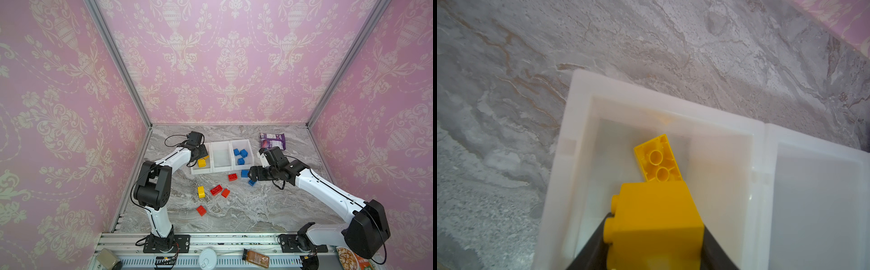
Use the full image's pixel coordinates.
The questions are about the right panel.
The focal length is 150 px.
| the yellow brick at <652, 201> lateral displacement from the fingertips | 0.1cm to the right |
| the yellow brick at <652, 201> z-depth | 7.6cm |
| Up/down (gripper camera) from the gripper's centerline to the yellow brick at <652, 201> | up |
